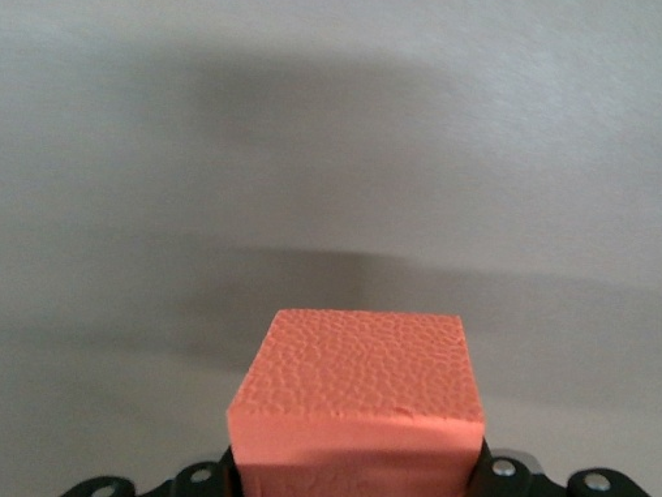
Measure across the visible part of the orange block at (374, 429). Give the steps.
Actual size ≈ 5.8 cm
Edges: (230, 429), (484, 429)
Size in the image = 484 - 230 = 254 px
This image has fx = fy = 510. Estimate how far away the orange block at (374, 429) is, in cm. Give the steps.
Depth = focal length × actual size / size in the image = 510 × 5.8 / 254 = 11.6 cm
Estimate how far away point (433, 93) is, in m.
0.214
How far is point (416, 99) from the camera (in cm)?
21.4
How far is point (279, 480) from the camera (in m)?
0.117
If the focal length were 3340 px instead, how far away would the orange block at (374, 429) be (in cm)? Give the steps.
Depth = focal length × actual size / size in the image = 3340 × 5.8 / 254 = 76.3 cm
